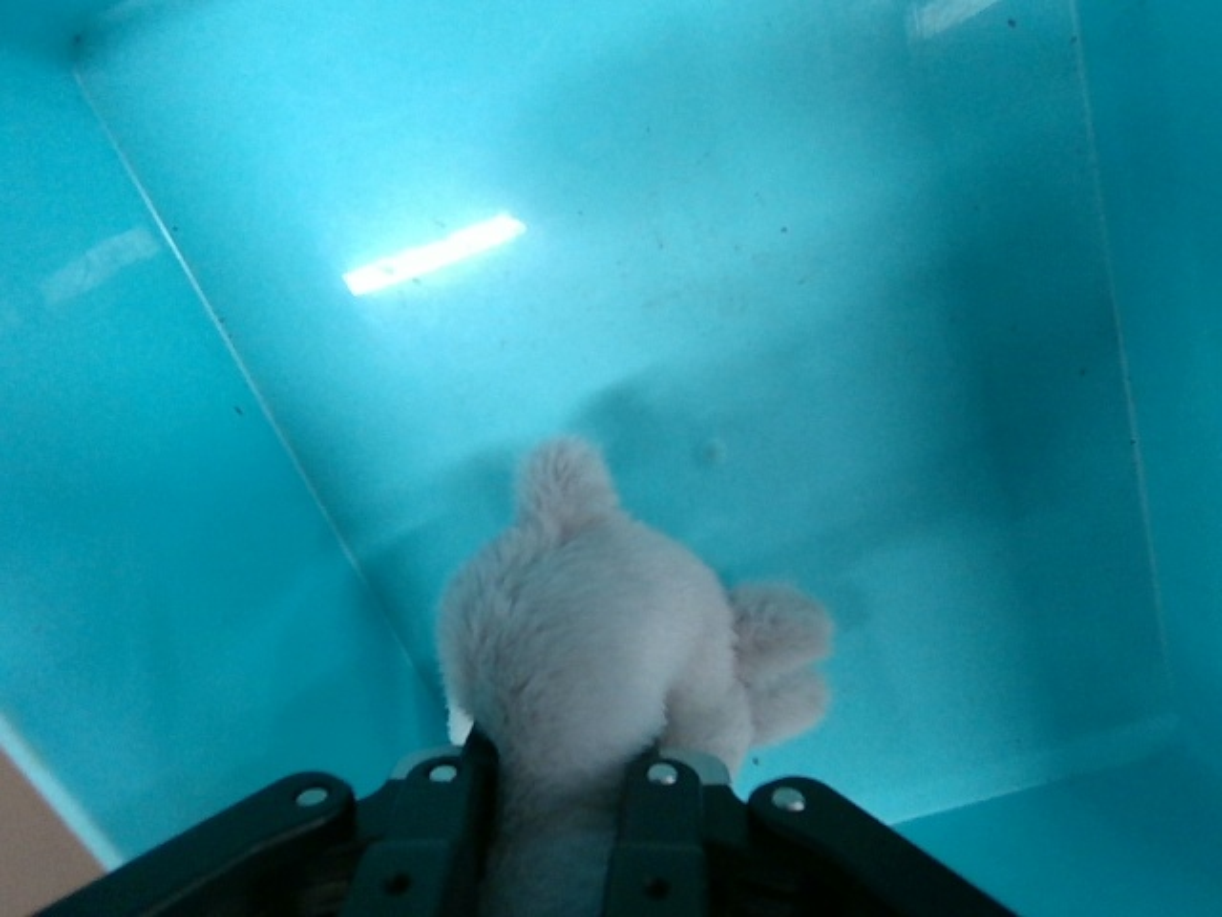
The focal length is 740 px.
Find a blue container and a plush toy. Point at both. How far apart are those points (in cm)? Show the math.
Blue container: pixel (863, 272), depth ≈ 18.6 cm
Plush toy: pixel (596, 644), depth ≈ 13.4 cm
Offset in the image plane ≈ 10.5 cm
Depth offset = 18.6 - 13.4 = 5.2 cm
Total distance = sqrt(offset in the image plane^2 + depth offset^2) = sqrt(10.5^2 + 5.2^2) = 11.7 cm
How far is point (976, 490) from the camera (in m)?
0.207
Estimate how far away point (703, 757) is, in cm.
12.8
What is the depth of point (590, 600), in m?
0.139
